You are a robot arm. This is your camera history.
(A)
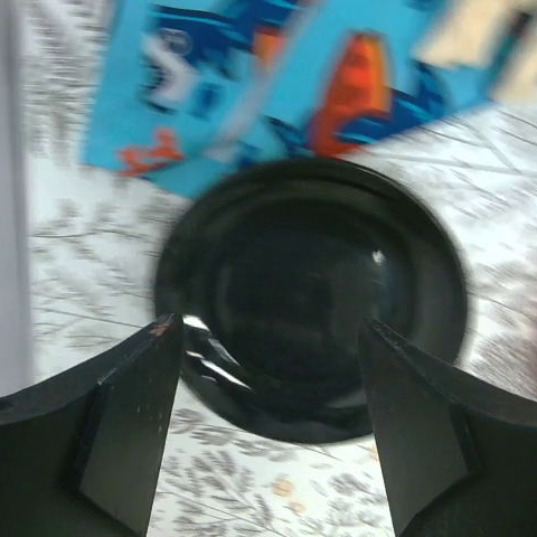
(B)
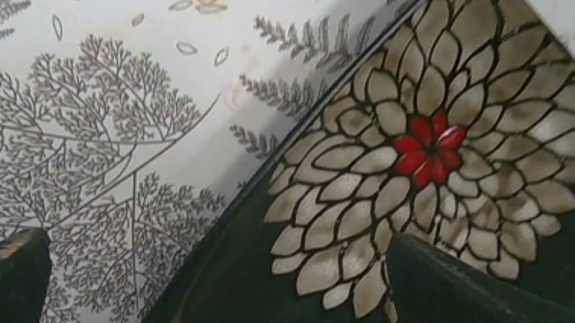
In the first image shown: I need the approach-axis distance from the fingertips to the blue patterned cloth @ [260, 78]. 9.1 centimetres.
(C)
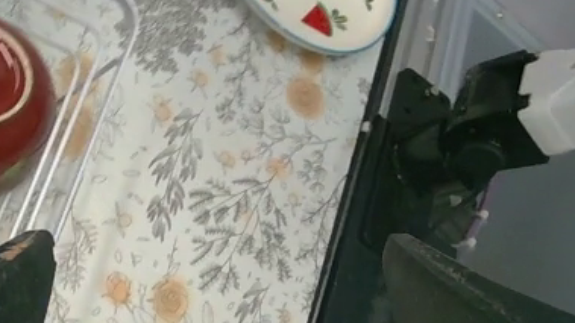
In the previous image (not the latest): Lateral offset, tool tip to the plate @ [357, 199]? Right 5.0 centimetres.
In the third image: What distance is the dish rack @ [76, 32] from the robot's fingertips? 32.6 centimetres.
